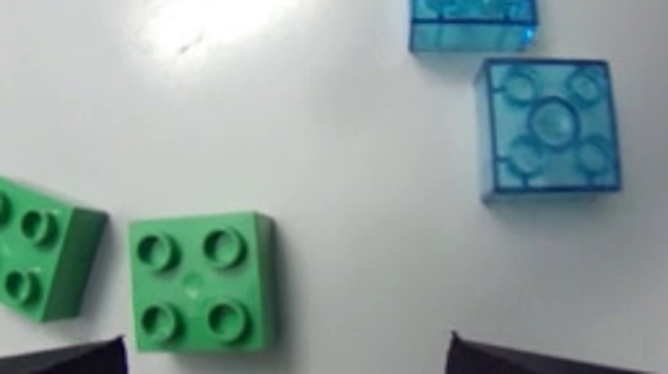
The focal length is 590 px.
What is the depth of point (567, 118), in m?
0.121
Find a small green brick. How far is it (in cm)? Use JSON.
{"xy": [35, 235], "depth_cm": 14.1}
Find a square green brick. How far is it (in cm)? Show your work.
Location: (201, 258)
Edge pixels: (133, 283), (274, 283)
Apparent span = 274 - 133 = 141 px
Real span ≈ 3.3 cm
Depth = focal length * real span / apparent span = 590 * 3.3 / 141 = 13.8 cm
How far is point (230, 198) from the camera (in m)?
0.152
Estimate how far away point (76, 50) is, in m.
0.165
